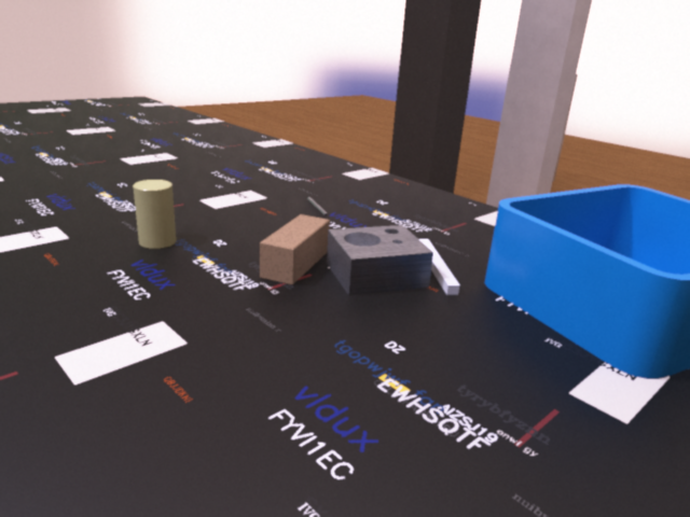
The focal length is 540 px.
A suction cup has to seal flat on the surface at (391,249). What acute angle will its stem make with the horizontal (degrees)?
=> 88 degrees
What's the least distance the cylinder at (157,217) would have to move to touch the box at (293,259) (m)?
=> 0.10 m
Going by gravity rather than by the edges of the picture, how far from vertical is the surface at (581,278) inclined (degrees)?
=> 0 degrees
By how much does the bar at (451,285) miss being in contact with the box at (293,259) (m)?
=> 0.08 m
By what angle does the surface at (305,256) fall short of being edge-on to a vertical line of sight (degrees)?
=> 0 degrees
